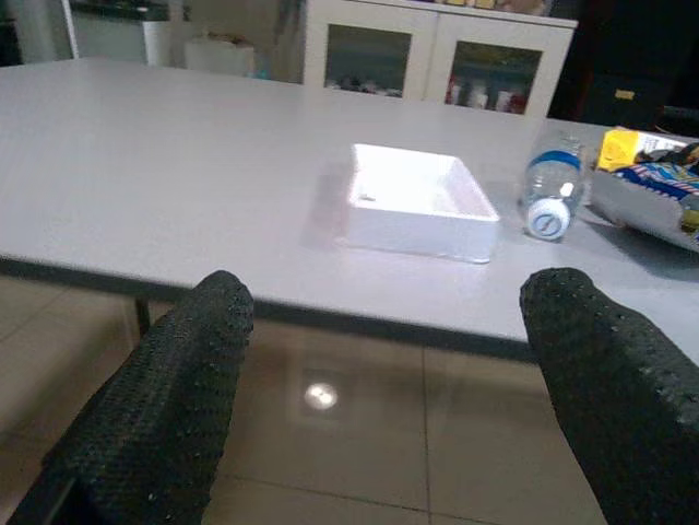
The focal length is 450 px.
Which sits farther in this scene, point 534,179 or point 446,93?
point 446,93

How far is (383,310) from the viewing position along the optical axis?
0.836ft

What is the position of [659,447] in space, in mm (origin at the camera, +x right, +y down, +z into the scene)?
(42, 26, 60)

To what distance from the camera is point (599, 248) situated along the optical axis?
13.96 inches

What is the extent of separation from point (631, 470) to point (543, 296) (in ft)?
0.121

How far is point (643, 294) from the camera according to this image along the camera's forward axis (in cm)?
29.9

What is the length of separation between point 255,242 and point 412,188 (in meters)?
0.173

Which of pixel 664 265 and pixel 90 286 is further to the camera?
pixel 664 265

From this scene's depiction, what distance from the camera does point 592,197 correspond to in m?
0.386

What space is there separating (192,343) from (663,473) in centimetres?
7.0

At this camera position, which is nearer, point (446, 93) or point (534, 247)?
point (534, 247)

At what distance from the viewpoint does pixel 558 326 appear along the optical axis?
0.087m

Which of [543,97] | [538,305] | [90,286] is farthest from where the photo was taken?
[543,97]

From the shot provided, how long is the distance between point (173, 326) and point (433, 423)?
1094 mm

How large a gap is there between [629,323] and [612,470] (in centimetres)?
2.4

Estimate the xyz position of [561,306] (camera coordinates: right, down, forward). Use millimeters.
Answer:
(41, 9, 87)

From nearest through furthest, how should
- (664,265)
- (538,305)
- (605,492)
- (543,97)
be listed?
1. (605,492)
2. (538,305)
3. (664,265)
4. (543,97)

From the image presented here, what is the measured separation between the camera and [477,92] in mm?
1339

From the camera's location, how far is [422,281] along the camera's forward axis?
11.22 inches

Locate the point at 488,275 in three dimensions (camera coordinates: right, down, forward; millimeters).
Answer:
(92, 10, 301)

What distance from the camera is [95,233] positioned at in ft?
0.966

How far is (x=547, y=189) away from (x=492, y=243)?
10.4 cm

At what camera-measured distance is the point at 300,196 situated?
37.9 centimetres
